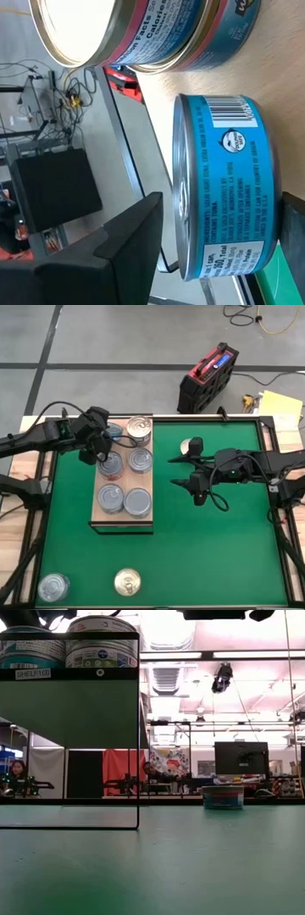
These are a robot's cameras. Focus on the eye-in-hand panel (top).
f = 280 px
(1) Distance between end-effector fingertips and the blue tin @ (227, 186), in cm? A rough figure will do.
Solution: Estimated at 2cm.
